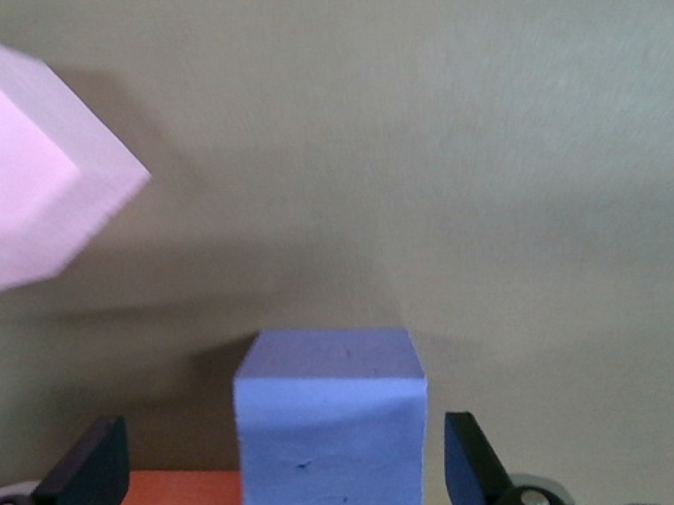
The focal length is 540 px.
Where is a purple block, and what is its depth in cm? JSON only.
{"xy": [329, 399], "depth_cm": 16.1}
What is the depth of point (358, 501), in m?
0.16
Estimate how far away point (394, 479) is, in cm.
16.3
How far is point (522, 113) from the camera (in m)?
0.21
